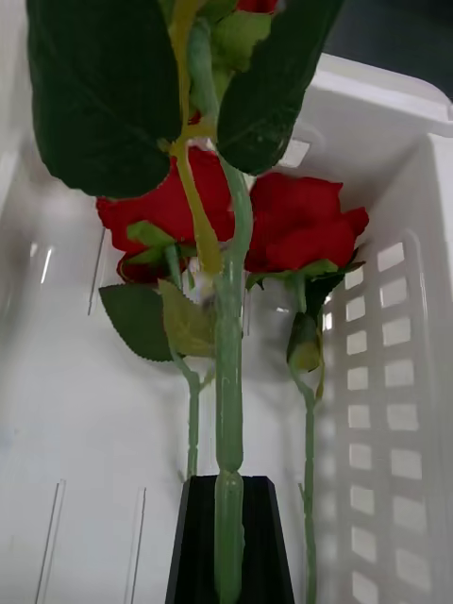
Estimate how far from the lens point [78, 234] is. Answer in a sentence.
Answer:
Seen from the camera, point [78, 234] lies at a depth of 10 in.
What's the distance between point [249, 297] and point [78, 234]? Answer in a sentence.
Answer:
The 3D distance between point [249, 297] and point [78, 234] comes to 5 in.
How far does the camera sit from point [361, 161]? Answer in a sentence.
Answer:
The picture puts point [361, 161] at a depth of 9 in.
Find which of point [249, 297] and point [38, 486] lies farther from the camera. Answer in a sentence.
Answer:
Of the two, point [249, 297] and point [38, 486], the farther is point [249, 297].
i need the depth for point [338, 139]
Answer in a sentence.
Answer:
Along the camera's viewing axis, point [338, 139] is 9 in out.
